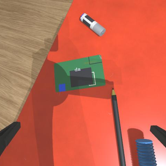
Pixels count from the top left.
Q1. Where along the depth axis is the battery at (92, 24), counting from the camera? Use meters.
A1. 0.212 meters, roughly.

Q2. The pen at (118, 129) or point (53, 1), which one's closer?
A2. The pen at (118, 129) is nearer the lens.

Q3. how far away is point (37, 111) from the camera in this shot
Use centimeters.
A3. It's about 21.2 centimeters away.

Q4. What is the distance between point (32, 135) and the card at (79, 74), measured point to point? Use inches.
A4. 5.2 inches or so.

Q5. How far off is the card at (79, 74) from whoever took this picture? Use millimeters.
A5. Roughly 212 millimeters from the viewpoint.

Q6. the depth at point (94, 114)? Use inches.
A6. It's roughly 7.7 inches from the lens.

